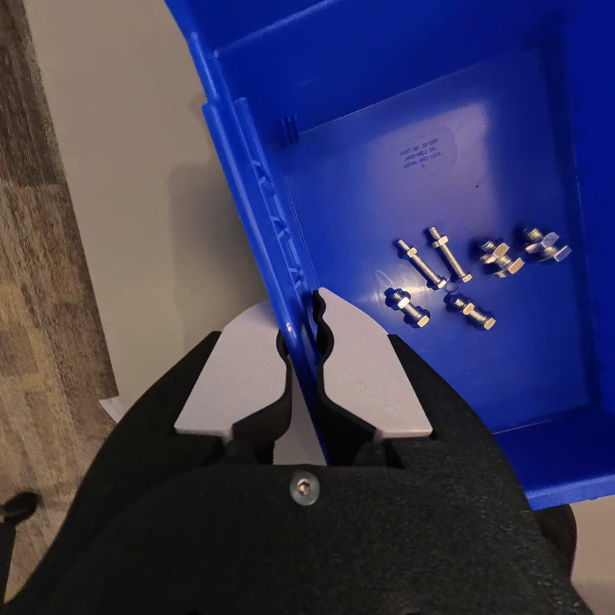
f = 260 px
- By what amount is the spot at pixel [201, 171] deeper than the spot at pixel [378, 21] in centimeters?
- 7.0cm.
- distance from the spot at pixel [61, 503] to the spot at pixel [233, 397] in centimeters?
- 179.4cm.
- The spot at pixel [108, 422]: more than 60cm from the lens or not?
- Yep.
